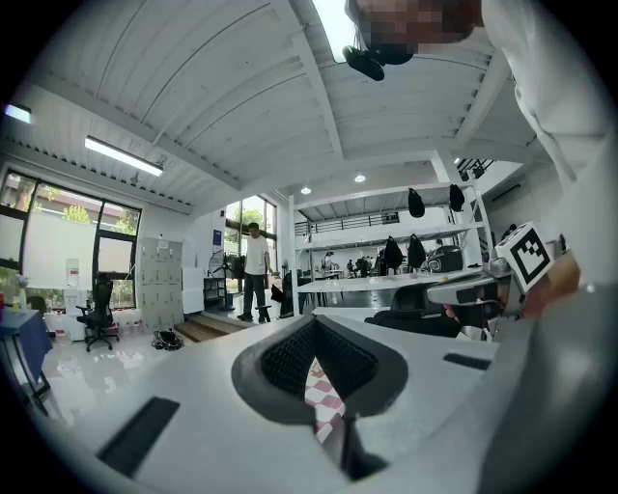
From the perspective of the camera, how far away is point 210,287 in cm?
324.0

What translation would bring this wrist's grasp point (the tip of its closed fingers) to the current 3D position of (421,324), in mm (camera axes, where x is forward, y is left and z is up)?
(400, -483, -306)

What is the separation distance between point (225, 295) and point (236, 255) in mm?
1720

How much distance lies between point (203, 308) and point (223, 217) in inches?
104.76

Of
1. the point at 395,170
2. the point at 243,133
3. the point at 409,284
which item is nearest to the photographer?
the point at 409,284

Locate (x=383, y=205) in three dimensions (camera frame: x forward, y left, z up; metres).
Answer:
(1.602, -0.861, 0.459)

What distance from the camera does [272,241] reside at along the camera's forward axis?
6901 mm

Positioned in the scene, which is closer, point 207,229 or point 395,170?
point 207,229

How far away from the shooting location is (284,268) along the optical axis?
6.56 meters

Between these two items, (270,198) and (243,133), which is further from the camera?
(270,198)

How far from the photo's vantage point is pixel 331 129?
4.518ft

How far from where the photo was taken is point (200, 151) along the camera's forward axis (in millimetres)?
1552

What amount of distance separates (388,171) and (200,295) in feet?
26.60

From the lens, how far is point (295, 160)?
6.893ft

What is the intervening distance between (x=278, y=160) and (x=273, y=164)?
0.12 m

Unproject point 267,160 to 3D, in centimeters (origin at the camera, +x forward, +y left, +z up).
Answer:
(203.2, 67.6, 130.5)

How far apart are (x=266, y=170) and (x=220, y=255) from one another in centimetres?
236.1

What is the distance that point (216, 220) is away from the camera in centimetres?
379.5

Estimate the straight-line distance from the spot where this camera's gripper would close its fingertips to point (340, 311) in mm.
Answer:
1710

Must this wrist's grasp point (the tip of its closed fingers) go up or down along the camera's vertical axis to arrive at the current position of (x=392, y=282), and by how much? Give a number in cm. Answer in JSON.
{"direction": "down", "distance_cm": 26.9}

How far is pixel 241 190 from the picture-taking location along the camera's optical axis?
8.127 feet

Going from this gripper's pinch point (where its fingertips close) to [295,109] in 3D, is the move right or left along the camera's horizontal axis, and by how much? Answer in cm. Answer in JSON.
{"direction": "left", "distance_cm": 17.6}

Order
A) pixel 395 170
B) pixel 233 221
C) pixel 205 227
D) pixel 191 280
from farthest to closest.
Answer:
1. pixel 395 170
2. pixel 233 221
3. pixel 205 227
4. pixel 191 280

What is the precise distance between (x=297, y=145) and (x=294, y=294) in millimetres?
1911

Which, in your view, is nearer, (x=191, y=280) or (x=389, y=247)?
(x=389, y=247)

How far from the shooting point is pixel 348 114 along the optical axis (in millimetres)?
1302

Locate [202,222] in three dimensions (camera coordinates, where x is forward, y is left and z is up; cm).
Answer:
(333.5, 291.1, 58.9)
